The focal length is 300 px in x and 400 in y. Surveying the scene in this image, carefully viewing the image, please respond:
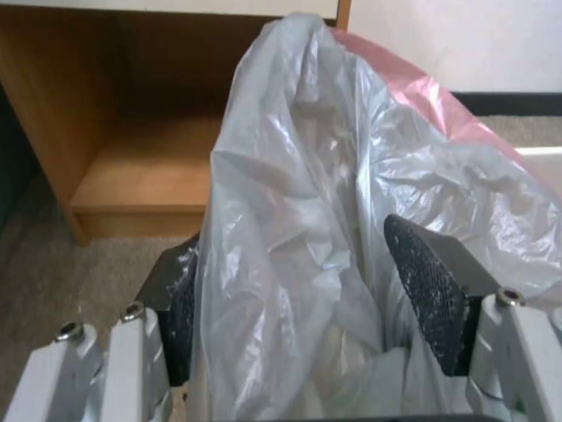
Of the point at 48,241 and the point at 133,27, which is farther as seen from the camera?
the point at 133,27

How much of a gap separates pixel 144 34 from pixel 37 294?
39.9cm

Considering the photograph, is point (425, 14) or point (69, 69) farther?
point (425, 14)

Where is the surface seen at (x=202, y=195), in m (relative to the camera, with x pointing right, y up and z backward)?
(-0.122, 0.018, -0.463)

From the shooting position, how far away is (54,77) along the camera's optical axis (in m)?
0.399

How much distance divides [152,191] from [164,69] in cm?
26.3

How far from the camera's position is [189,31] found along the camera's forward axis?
588 millimetres

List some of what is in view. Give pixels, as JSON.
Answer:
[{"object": "garbage bag", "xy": [306, 232]}]

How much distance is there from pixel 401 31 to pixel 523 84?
36.4cm

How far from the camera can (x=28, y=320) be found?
397mm

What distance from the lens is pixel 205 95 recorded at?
625mm

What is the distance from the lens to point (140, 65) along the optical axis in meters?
0.615

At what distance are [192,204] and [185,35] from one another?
0.974 ft

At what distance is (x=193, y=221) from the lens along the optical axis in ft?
1.545

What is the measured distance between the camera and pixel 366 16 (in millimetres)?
631

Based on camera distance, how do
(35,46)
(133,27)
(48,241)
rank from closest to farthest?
1. (35,46)
2. (48,241)
3. (133,27)

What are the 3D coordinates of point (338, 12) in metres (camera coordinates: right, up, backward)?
(0.061, 0.158, -0.312)

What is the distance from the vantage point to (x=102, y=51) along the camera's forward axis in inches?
20.21
